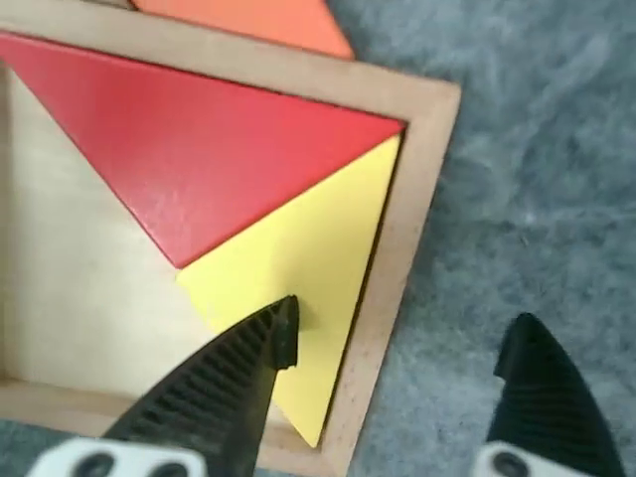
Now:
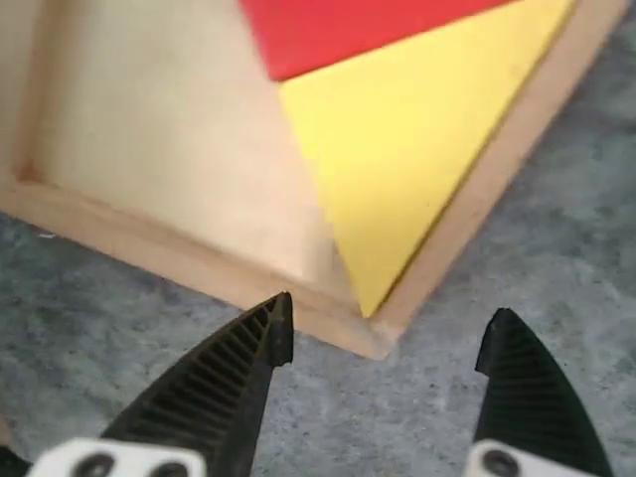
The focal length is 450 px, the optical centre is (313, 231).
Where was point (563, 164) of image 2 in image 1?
[454, 269]
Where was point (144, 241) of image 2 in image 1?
[112, 408]
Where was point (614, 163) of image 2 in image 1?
[502, 258]
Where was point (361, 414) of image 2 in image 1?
out of view
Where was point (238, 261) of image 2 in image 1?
hidden
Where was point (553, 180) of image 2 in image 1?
[450, 284]
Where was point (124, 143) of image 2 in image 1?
[75, 330]
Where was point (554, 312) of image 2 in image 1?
hidden
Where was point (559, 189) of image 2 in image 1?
[460, 290]
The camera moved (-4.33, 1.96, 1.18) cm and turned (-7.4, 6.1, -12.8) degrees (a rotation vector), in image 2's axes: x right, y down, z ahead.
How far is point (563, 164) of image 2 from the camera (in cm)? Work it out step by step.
Match in image 1: (454, 269)
Lens distortion: small
Corrected for the turn = (454, 269) rotated by (7.4, -6.1, 12.8) degrees = (397, 235)
Shift in x = 397 − 563 = -166 px
Pixels from centre = 397 − 313 = 84 px
Depth = (focal length × move right − pixels from centre × move ahead) ÷ shift = (450 × (-4.33) − 84 × 1.18) ÷ (-166) = (-1948.5 − 99.12) ÷ (-166) = -2047.62 ÷ (-166) = 12.3 cm
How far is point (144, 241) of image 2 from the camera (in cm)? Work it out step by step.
Match in image 1: (112, 408)
Lens distortion: small
Corrected for the turn = (112, 408) rotated by (7.4, -6.1, 12.8) degrees = (31, 298)
Shift in x = 31 − 144 = -113 px
Pixels from centre = 31 − 313 = -282 px
Depth = (focal length × move right − pixels from centre × move ahead) ÷ shift = (450 × (-4.33) − (-282) × 1.18) ÷ (-113) = (-1948.5 − (-332.76)) ÷ (-113) = -1615.74 ÷ (-113) = 14.3 cm
